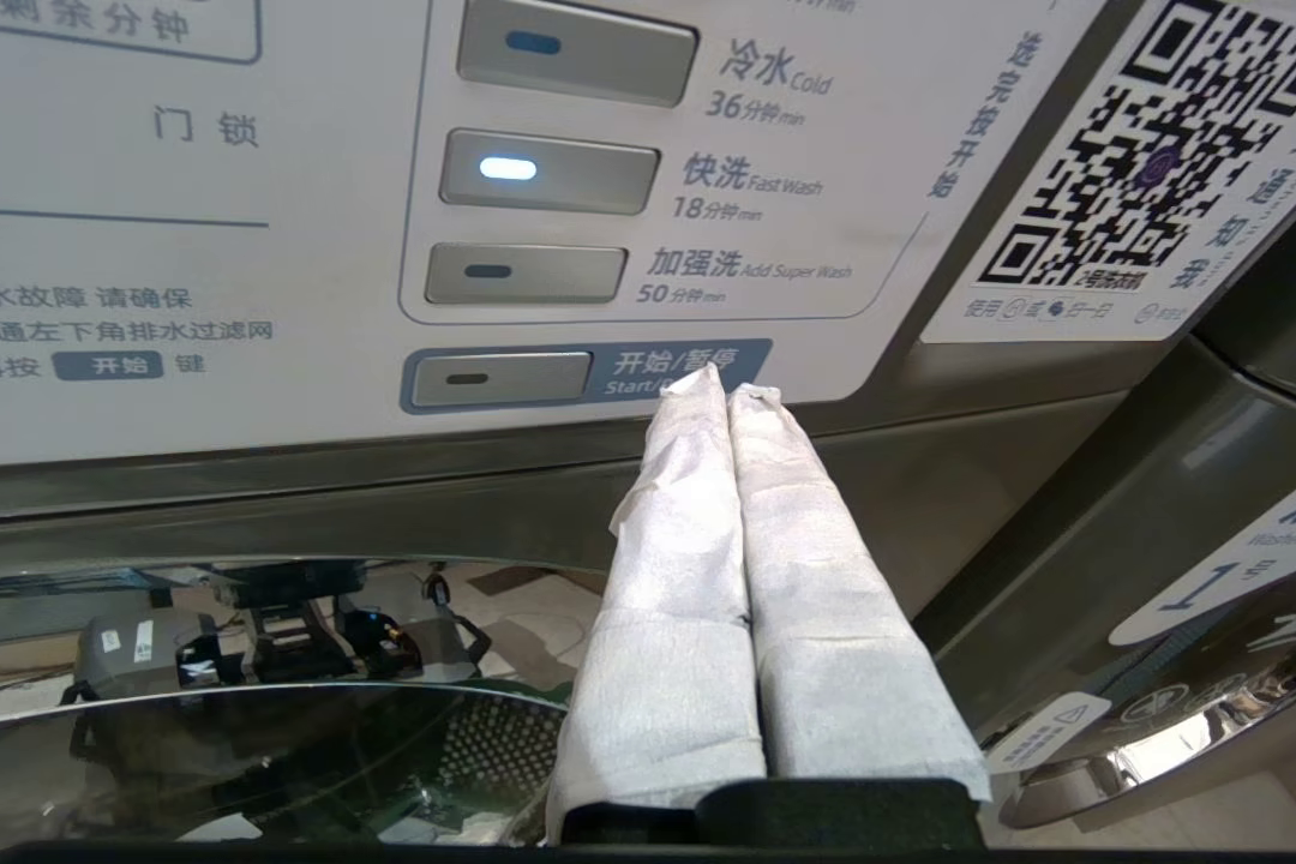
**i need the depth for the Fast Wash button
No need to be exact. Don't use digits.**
Four inches

